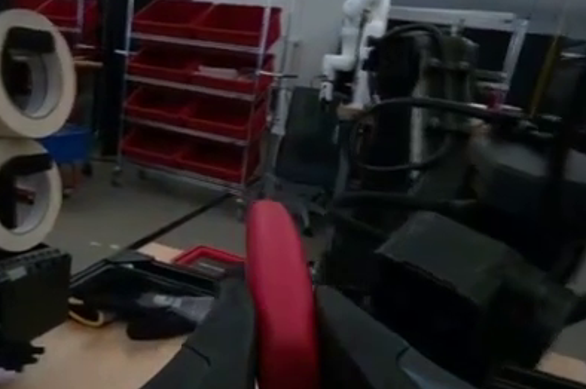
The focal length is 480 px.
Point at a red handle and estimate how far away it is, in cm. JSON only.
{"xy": [277, 266], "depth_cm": 9.9}
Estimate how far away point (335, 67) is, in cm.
251.7
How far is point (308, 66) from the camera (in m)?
3.596
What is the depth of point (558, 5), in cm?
388.9
